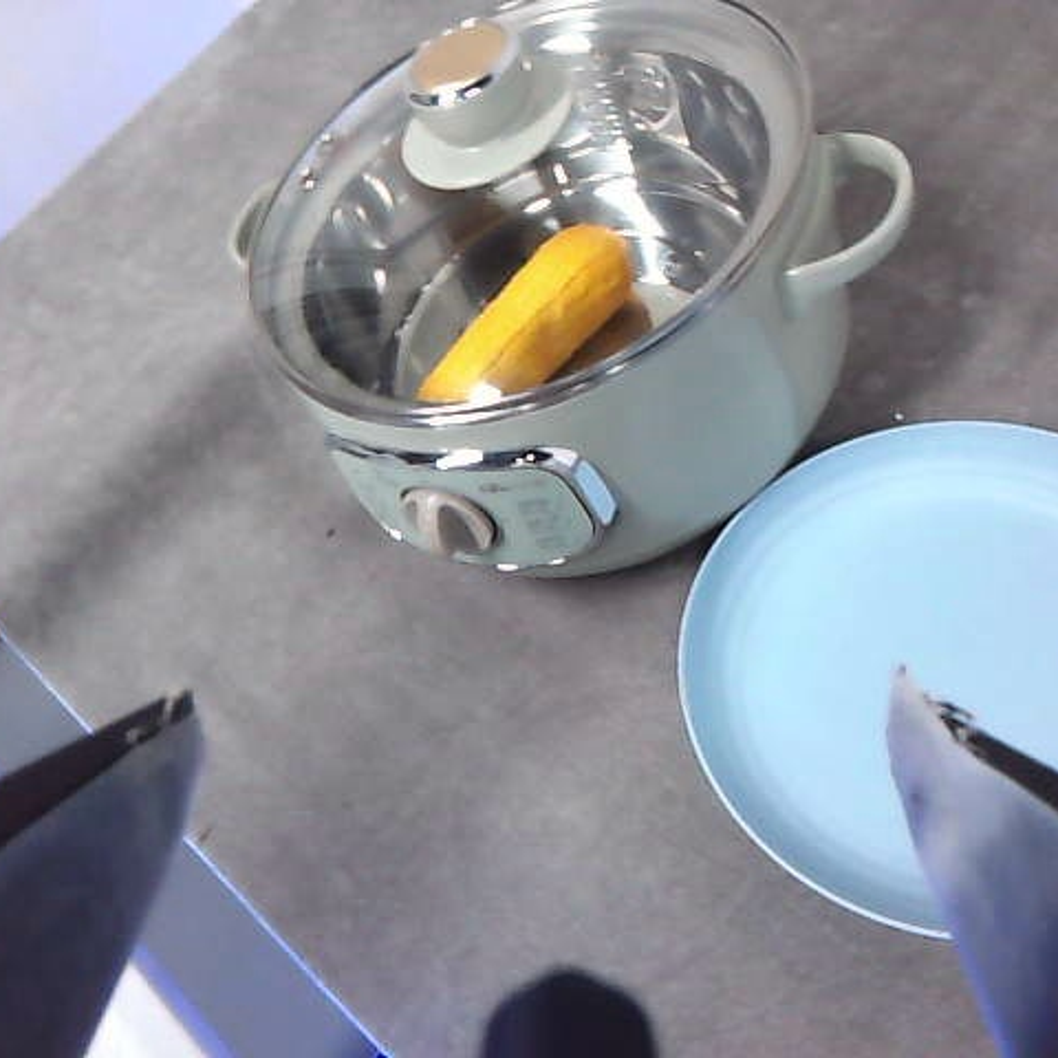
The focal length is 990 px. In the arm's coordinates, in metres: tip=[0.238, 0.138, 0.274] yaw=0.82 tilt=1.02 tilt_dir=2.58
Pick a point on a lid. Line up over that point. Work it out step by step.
Lid: pixel (651, 120)
Going straight down, the gripper lands at: (765, 1039)
Gap right in the image ≈ 0.003 m
Gap up in the image ≈ 0.363 m
Image right, in the arm's axes = (cos(yaw), sin(yaw)) = (cos(0.82), sin(0.82)) = (0.682, 0.731)
Image up, in the arm's axes = (-sin(yaw), cos(yaw)) = (-0.731, 0.682)
Move = gap right * image right + gap up * image up = 0.003 * (0.682, 0.731) + 0.363 * (-0.731, 0.682) = (-0.263, 0.250) m
New position = tip + move = (0.238, 0.138) + (-0.263, 0.250) = (-0.025, 0.388) m
Distance to move = sqrt((-0.263)^2 + 0.250^2) = 0.363 m
Lined up before the move (within 0.02 m)? 0.363 >= 0.02, so no
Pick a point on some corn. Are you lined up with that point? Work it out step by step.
Corn: pixel (571, 285)
Going straight down, the gripper lands at: (765, 1039)
Gap right in the image ≈ -0.040 m
Gap up in the image ≈ 0.285 m
Image right, in the arm's axes = (cos(yaw), sin(yaw)) = (cos(0.82), sin(0.82)) = (0.682, 0.731)
Image up, in the arm's axes = (-sin(yaw), cos(yaw)) = (-0.731, 0.682)
Move = gap right * image right + gap up * image up = -0.040 * (0.682, 0.731) + 0.285 * (-0.731, 0.682) = (-0.236, 0.165) m
New position = tip + move = (0.238, 0.138) + (-0.236, 0.165) = (0.002, 0.303) m
Distance to move = sqrt((-0.236)^2 + 0.165^2) = 0.288 m
Lined up (within 0.02 m)? 0.288 >= 0.02, so no
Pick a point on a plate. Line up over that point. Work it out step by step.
Plate: pixel (1056, 596)
Going straight down, the gripper lands at: (765, 1039)
Gap right in the image ≈ 0.129 m
Gap up in the image ≈ 0.145 m
Image right, in the arm's axes = (cos(yaw), sin(yaw)) = (cos(0.82), sin(0.82)) = (0.682, 0.731)
Image up, in the arm's axes = (-sin(yaw), cos(yaw)) = (-0.731, 0.682)
Move = gap right * image right + gap up * image up = 0.129 * (0.682, 0.731) + 0.145 * (-0.731, 0.682) = (-0.018, 0.193) m
New position = tip + move = (0.238, 0.138) + (-0.018, 0.193) = (0.220, 0.331) m
Distance to move = sqrt((-0.018)^2 + 0.193^2) = 0.194 m
Lined up before the move (within 0.02 m)? 0.194 >= 0.02, so no
